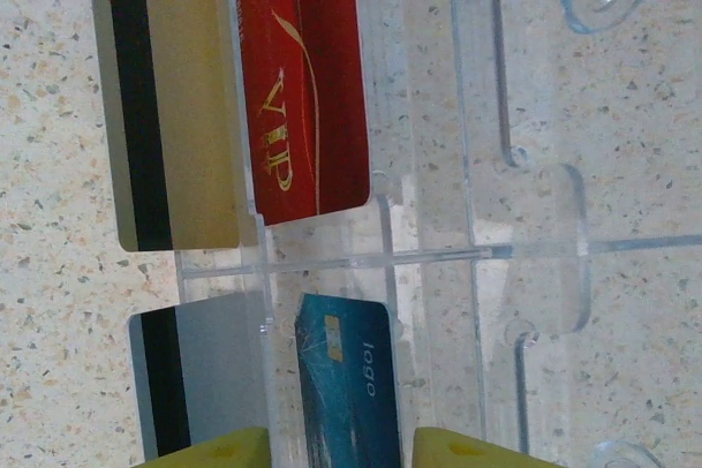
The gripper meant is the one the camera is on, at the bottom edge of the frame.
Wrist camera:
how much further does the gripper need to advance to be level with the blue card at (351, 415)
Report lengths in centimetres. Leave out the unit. 1.2
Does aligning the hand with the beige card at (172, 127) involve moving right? no
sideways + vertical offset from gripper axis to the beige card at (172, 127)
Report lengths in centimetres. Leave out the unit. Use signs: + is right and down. [-4.5, -5.6]
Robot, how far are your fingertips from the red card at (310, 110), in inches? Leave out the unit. 2.9
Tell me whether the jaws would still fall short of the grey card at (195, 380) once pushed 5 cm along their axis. no
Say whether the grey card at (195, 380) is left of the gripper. yes
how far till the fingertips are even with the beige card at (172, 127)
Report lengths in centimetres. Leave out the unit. 5.8
